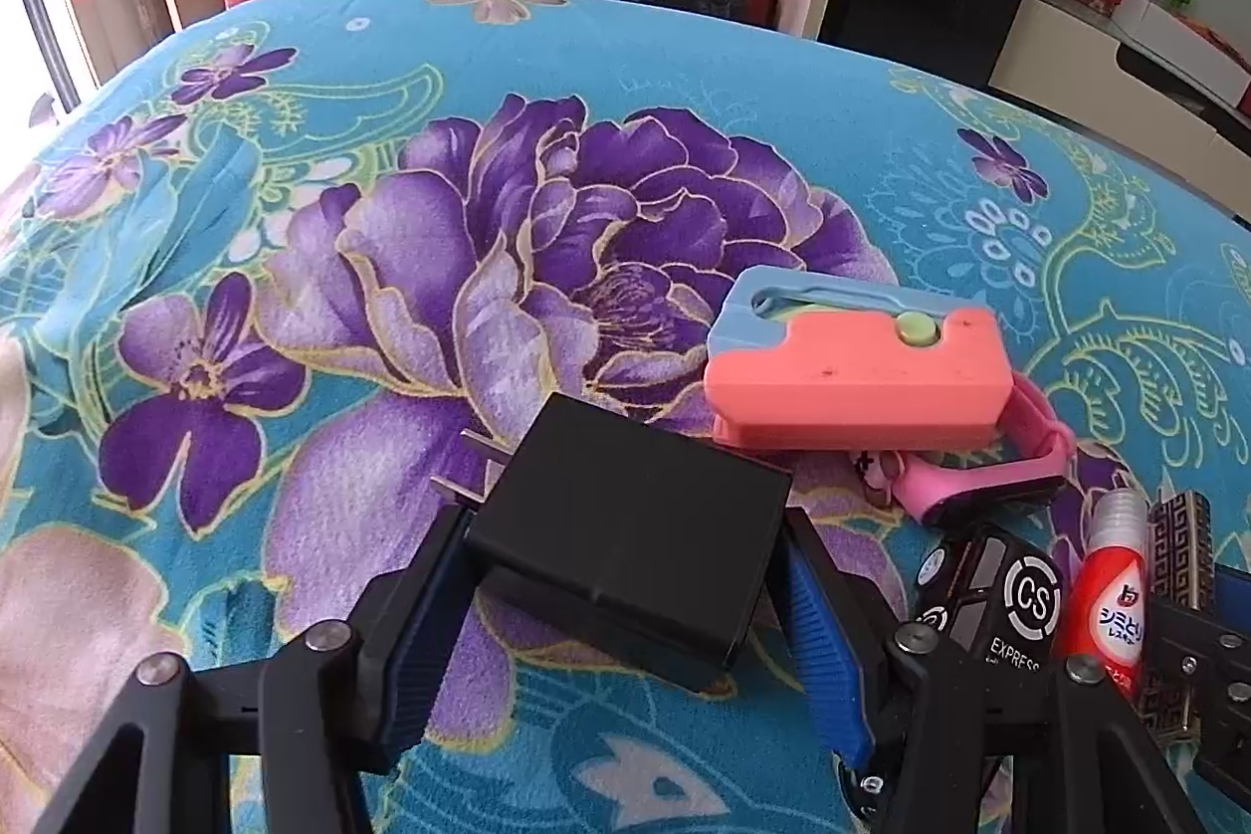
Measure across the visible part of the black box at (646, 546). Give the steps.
True span ≈ 5.0 cm
Endpoints: (492, 490), (760, 588)
Span in the image = √((760 - 492)² + (588 - 490)²) = 285 px
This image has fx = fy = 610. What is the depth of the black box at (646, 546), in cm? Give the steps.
Distance from the camera = focal length · true span / span in the image = 610 · 5.0 / 285 = 10.7 cm
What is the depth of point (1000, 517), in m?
0.134
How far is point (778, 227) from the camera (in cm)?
18.9
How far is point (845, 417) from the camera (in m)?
0.121
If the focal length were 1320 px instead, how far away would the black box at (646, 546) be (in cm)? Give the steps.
Distance from the camera = focal length · true span / span in the image = 1320 · 5.0 / 285 = 23.2 cm
